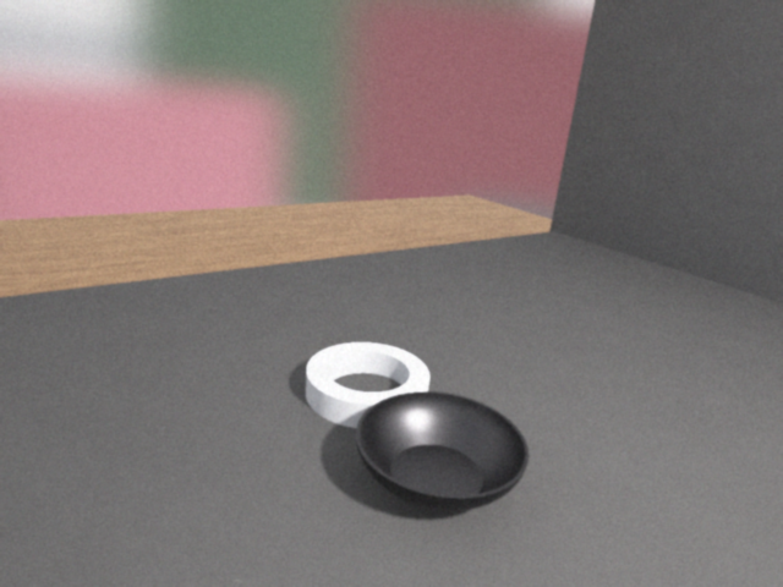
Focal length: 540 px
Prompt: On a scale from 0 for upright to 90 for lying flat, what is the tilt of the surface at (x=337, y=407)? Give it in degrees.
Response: 0

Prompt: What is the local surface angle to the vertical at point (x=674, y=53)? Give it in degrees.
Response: 0

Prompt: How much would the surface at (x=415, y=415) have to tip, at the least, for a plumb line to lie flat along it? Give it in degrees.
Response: 39

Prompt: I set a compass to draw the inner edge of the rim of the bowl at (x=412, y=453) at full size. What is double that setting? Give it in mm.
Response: 117

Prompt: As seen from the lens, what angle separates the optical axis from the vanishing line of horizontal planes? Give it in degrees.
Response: 21

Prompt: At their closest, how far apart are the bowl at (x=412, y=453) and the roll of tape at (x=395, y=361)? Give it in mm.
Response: 8

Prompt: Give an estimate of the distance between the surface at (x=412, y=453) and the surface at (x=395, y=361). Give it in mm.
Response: 117

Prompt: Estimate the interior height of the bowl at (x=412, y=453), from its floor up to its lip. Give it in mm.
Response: 32

